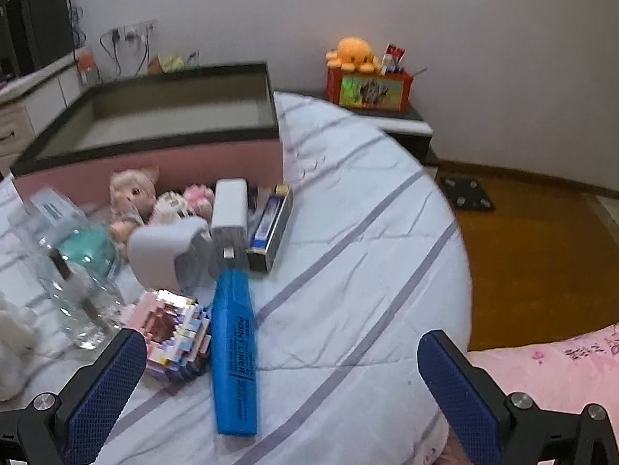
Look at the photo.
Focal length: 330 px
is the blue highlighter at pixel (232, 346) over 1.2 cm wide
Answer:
Yes.
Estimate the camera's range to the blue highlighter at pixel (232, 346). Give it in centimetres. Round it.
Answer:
Approximately 16 cm.
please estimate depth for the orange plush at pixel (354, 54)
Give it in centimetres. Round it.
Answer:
It's 104 cm away.
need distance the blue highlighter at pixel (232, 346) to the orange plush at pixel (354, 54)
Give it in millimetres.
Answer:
About 1188 mm apart.
